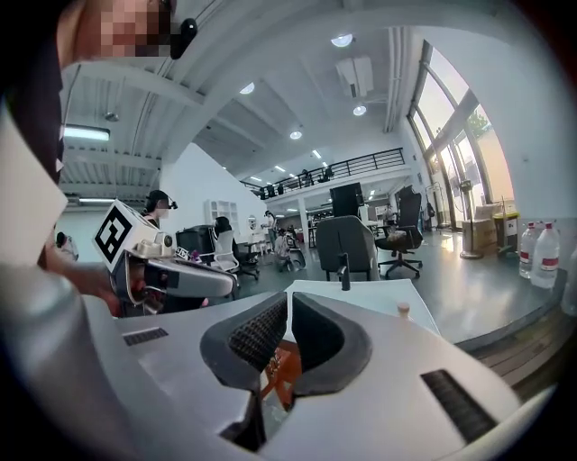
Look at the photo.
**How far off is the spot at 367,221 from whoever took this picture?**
1.39 m

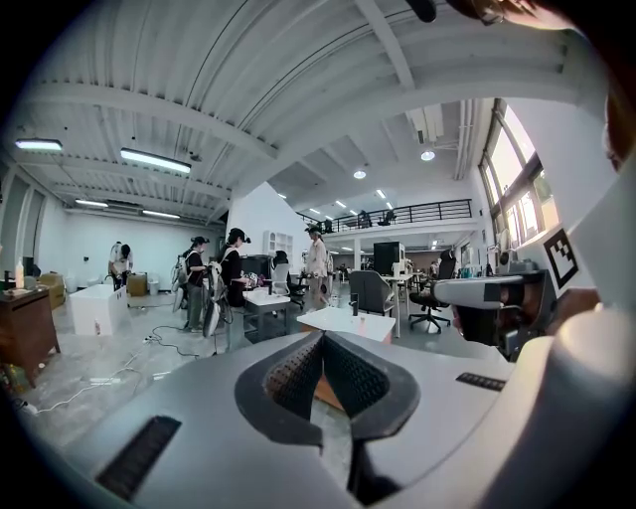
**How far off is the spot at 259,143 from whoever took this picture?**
1.80 m

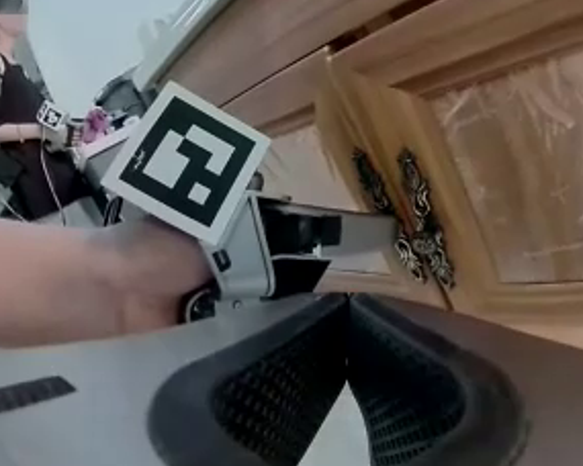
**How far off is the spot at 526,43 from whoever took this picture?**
0.11 m

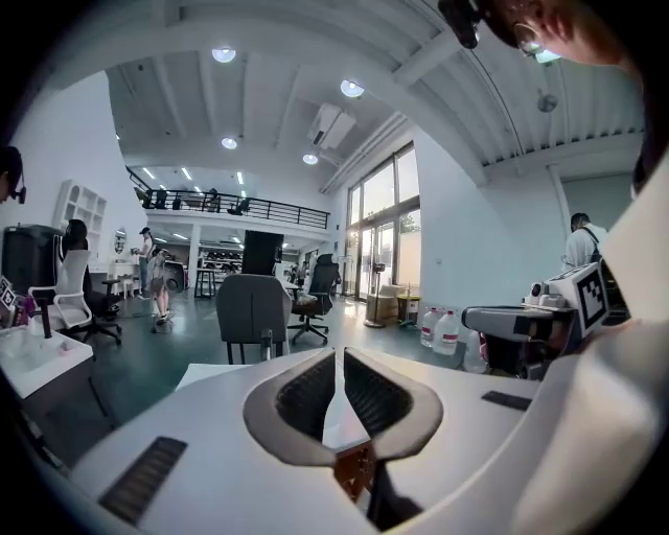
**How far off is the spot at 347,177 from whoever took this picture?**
5.68 m

